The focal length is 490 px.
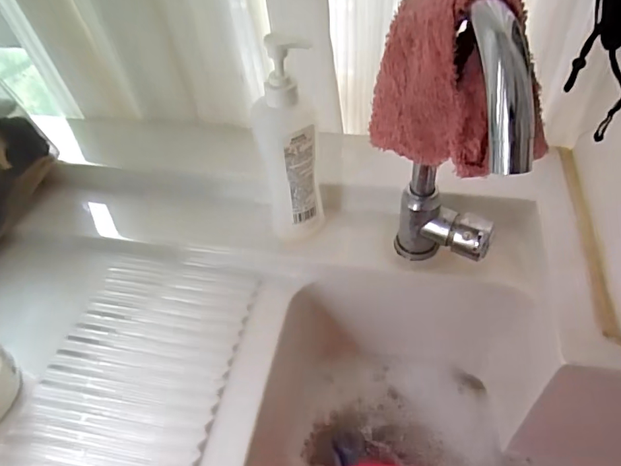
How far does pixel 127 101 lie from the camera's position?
664mm

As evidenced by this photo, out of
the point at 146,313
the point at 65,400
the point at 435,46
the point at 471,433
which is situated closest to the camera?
the point at 435,46

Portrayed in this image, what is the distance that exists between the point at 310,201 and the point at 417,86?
216 mm

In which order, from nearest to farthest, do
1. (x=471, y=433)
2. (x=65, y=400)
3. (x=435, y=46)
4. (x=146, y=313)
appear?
(x=435, y=46) → (x=65, y=400) → (x=471, y=433) → (x=146, y=313)

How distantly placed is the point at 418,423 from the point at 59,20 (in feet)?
2.063

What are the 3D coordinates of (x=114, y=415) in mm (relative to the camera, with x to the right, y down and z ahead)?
(-216, 201, 538)

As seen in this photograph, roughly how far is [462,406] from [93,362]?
1.374 feet

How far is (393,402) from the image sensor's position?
1.864ft

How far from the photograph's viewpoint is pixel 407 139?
353 mm

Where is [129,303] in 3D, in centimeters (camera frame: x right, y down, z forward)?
(-21.9, 8.5, 58.9)

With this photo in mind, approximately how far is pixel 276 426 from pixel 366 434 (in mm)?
100

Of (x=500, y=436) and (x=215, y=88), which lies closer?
(x=500, y=436)

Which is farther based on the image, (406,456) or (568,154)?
(568,154)

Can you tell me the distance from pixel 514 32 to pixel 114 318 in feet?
1.636

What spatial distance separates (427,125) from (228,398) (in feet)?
0.990

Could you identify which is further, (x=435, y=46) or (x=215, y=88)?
(x=215, y=88)

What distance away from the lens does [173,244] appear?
0.777m

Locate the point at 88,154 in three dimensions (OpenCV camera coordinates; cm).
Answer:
(-34.5, -12.1, 75.7)

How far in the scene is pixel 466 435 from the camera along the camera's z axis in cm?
53.9

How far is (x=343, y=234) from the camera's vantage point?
57.2 centimetres

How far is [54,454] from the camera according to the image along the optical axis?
46.7cm

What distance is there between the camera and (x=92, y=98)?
2.184 ft

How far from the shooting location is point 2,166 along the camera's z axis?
569 mm
